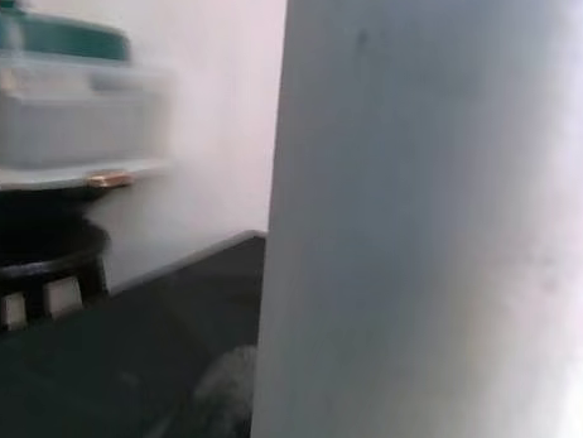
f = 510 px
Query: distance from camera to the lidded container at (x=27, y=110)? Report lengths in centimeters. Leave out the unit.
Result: 63
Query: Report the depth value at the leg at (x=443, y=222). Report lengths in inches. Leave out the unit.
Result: 2
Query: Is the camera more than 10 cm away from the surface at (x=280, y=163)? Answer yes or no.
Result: no
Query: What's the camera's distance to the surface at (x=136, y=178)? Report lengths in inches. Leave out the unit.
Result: 30
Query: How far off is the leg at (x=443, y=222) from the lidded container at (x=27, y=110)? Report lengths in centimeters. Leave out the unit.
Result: 68
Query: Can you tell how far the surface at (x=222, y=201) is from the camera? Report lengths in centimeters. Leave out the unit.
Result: 78
